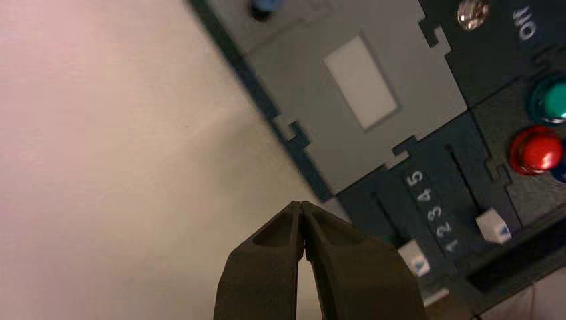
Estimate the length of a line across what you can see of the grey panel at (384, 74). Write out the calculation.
True size ≈ 10.8 cm
Endpoints: (287, 123), (447, 44)
Size in pixels = √((447 − 287)² + (123 − 44)²) = 178 px
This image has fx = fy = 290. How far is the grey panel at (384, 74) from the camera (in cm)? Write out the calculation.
Distance from the camera = focal length × true size ÷ size in pixels = 290 × 10.8 ÷ 178 = 17.6 cm
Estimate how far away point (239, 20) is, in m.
0.161
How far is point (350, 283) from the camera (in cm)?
7.3
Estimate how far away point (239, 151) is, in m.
0.262
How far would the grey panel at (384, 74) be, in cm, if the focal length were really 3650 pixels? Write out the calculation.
Distance from the camera = focal length × true size ÷ size in pixels = 3650 × 10.8 ÷ 178 = 221.5 cm
